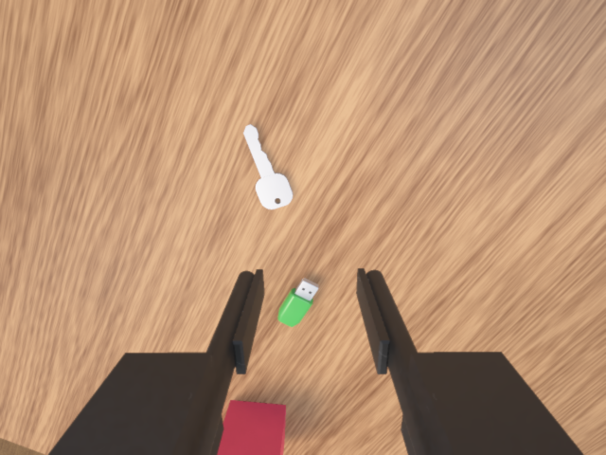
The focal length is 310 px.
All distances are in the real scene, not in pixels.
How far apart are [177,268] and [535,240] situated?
235mm

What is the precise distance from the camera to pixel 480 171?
7.07 inches

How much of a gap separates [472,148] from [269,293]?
15.7 cm

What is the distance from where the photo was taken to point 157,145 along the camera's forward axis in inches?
7.28

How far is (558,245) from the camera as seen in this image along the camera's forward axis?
19.4cm

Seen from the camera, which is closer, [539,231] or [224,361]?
[224,361]

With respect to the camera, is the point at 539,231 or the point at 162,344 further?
the point at 162,344

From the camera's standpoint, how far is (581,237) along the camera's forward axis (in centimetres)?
19.1

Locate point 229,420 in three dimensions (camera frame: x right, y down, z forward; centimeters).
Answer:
(-5.8, 15.3, 24.5)

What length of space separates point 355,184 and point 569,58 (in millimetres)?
123

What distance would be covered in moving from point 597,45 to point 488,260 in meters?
0.124

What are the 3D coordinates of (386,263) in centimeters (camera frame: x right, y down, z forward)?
(5.6, 2.4, 20.6)

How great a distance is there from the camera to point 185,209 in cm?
19.9

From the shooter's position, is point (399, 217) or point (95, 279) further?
point (95, 279)

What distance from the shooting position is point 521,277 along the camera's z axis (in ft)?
0.668

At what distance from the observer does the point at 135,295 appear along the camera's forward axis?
0.227 metres

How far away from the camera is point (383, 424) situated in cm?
26.3

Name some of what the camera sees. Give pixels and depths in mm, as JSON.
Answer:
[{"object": "USB stick", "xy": [297, 302], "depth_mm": 209}, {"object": "key", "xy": [269, 178], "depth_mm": 185}, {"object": "block", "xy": [253, 428], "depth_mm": 239}]
